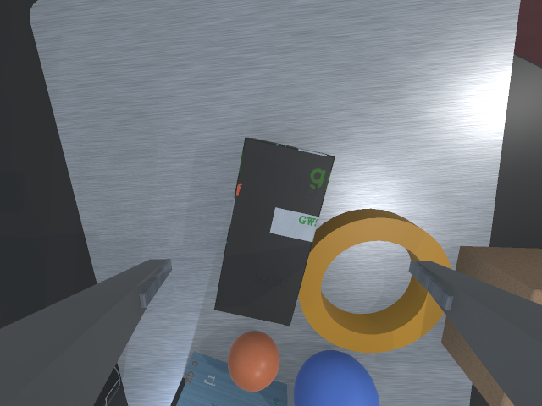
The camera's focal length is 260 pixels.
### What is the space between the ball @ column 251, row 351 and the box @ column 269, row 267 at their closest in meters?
about 0.03 m

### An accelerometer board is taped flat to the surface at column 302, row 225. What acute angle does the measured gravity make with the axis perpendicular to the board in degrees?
about 0°

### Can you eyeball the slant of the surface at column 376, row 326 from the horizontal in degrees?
about 90°

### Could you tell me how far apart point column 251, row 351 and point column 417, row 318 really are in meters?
about 0.13 m

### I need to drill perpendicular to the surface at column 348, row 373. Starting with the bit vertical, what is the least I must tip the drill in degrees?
about 78°

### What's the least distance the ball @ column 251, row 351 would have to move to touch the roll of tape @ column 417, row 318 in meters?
about 0.04 m

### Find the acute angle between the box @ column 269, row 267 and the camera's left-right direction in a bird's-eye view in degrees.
about 78°

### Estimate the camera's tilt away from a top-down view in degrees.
about 14°

